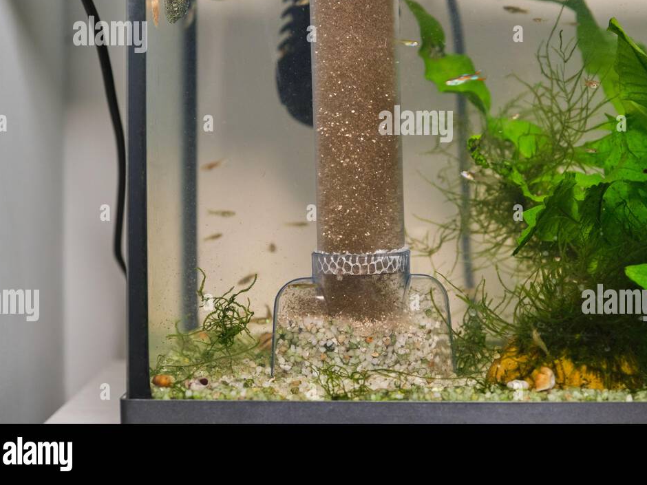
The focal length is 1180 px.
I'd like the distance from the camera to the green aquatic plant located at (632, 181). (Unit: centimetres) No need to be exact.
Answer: 53 cm
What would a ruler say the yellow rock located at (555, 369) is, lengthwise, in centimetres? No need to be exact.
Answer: 6 cm
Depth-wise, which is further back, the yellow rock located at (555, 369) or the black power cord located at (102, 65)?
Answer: the black power cord
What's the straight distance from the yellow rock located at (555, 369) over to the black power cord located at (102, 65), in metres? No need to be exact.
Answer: 0.29 m
